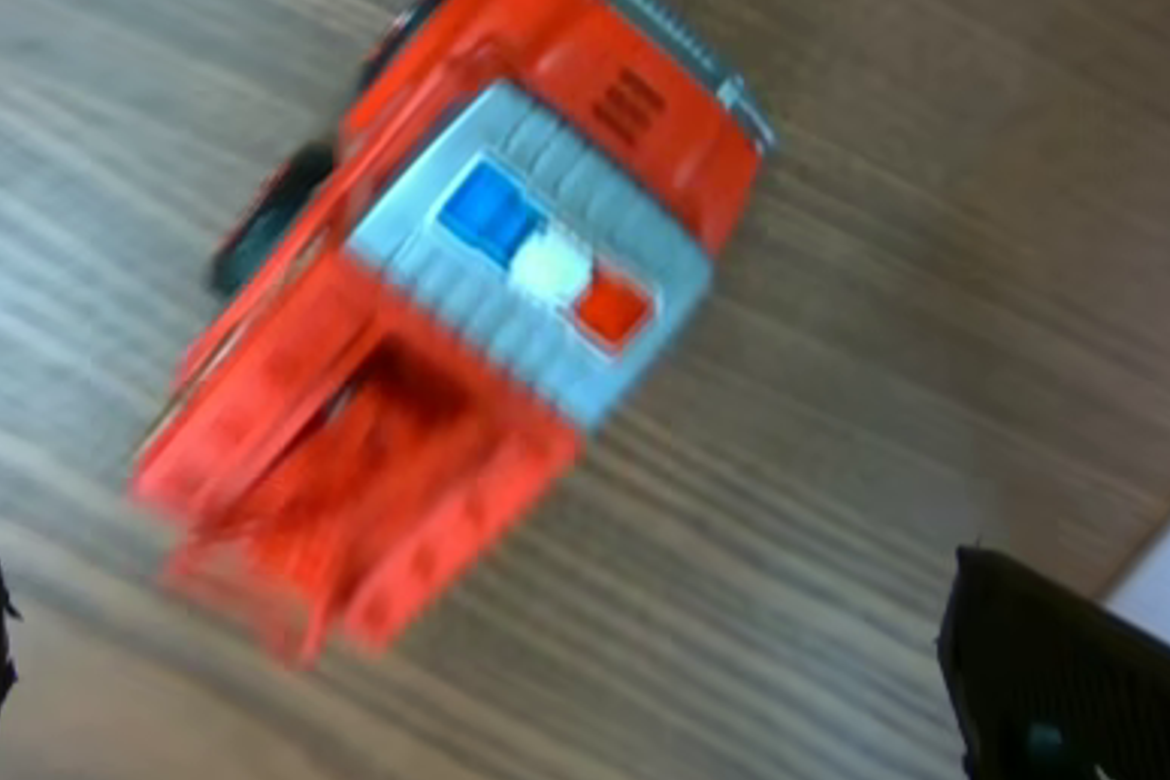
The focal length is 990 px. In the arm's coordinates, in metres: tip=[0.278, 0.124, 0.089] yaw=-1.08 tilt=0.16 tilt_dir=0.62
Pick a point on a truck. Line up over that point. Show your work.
Truck: at (479, 279)
Where the gripper would land: (477, 458)
Offset right in the image: about 0.000 m
Offset up in the image: about 0.023 m
Image right, in the arm's axes = (cos(yaw), sin(yaw)) = (cos(-1.08), sin(-1.08)) = (0.471, -0.882)
Image up, in the arm's axes = (-sin(yaw), cos(yaw)) = (0.882, 0.471)
Move = offset right * image right + offset up * image up = 0.000 * (0.471, -0.882) + 0.023 * (0.882, 0.471) = (0.020, 0.011) m
Goal = tip + move = (0.278, 0.124) + (0.020, 0.011) = (0.298, 0.135) m
Length of the move = sqrt(0.020^2 + 0.011^2) = 0.023 m
Lined up before the move (within 0.02 m)? 0.023 >= 0.02, so no
